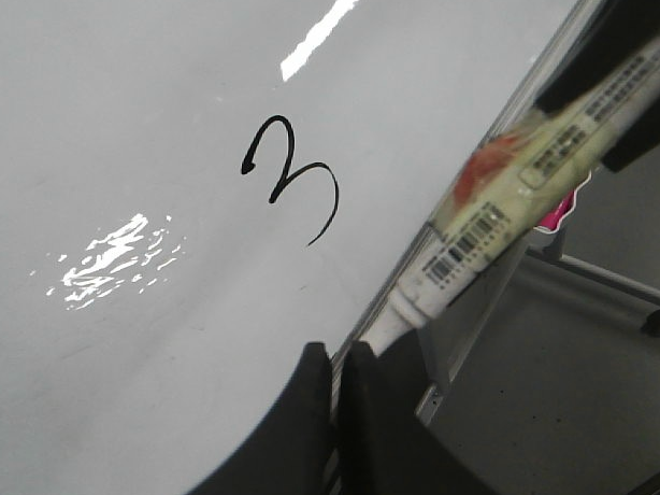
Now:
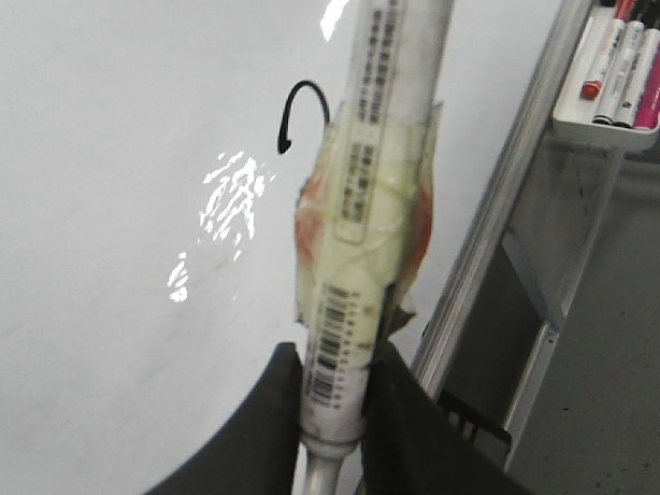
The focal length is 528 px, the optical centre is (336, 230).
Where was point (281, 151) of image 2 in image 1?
[243, 171]
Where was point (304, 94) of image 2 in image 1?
[276, 127]
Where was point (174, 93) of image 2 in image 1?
[161, 97]
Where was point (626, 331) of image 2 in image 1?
[500, 410]
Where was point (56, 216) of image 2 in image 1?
[24, 180]
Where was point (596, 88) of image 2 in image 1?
hidden
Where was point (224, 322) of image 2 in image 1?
[156, 312]
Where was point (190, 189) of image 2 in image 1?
[155, 185]
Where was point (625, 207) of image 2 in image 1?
[519, 296]
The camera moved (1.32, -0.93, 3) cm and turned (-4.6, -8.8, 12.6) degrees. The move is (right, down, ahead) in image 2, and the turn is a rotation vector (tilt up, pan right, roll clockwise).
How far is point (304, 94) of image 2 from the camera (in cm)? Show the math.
Match in image 1: (276, 127)
Lens distortion: small
Corrected for the turn = (276, 127) rotated by (4.6, 8.8, -12.6) degrees = (331, 91)
Parallax in x = 331 - 304 = 27 px
Pixels from centre = 331 - 336 = -5 px
Depth = (focal length * move right - pixels from centre * move ahead) / parallax = (528 * 1.32 - (-5) * 3) / 27 = (696.96 - (-15)) / 27 = 711.96 / 27 = 26.4 cm
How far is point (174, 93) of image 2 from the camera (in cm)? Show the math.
Match in image 1: (161, 97)
Lens distortion: small
Corrected for the turn = (161, 97) rotated by (4.6, 8.8, -12.6) degrees = (216, 90)
Parallax in x = 216 - 174 = 42 px
Pixels from centre = 216 - 336 = -120 px
Depth = (focal length * move right - pixels from centre * move ahead) / parallax = (528 * 1.32 - (-120) * 3) / 42 = (696.96 - (-360)) / 42 = 1056.96 / 42 = 25.2 cm
